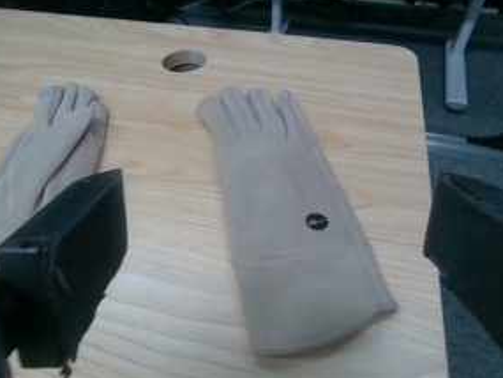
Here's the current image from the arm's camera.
The span of the beige suede-like glove near (315, 292) from edge to edge is 87 millimeters.
Seen from the camera, the beige suede-like glove near (315, 292) lies at a depth of 227 millimeters.
The actual distance between the beige suede-like glove near (315, 292) and the small round dark tag near (316, 221) is close to 46 millimeters.
